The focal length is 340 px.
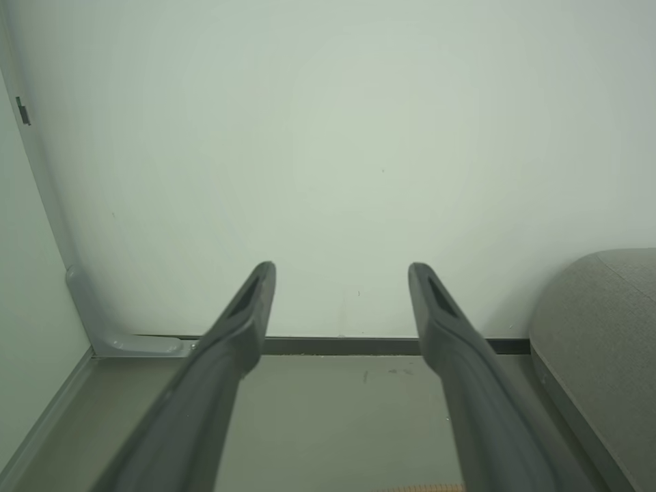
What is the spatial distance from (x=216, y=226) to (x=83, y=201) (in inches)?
8.19

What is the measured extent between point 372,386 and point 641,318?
0.45 metres

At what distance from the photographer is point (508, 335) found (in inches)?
28.64

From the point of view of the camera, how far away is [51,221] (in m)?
0.50

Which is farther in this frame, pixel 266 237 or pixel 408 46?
pixel 266 237

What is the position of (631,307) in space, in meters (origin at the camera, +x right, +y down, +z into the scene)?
(0.447, 0.091, 0.459)

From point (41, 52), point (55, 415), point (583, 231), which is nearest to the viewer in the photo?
point (41, 52)

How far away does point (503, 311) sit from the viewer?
0.69 m

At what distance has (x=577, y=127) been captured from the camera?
1.648 feet

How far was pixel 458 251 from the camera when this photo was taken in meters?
0.61

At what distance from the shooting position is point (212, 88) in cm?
45.9

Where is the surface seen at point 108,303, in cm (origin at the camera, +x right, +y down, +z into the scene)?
(-40.9, 10.9, 62.9)

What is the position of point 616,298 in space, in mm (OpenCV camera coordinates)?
(444, 81, 482)

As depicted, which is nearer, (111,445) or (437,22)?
(437,22)

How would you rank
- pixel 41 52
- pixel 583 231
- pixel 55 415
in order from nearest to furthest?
pixel 41 52
pixel 55 415
pixel 583 231

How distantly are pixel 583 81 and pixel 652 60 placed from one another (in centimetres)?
11.2

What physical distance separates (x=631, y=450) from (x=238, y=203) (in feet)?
2.23

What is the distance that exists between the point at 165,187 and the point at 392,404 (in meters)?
0.55

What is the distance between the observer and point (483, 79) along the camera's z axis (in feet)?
1.52

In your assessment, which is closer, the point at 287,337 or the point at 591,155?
the point at 591,155

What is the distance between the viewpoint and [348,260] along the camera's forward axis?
610mm

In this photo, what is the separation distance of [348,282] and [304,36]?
411 mm

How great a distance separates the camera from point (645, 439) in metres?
0.41
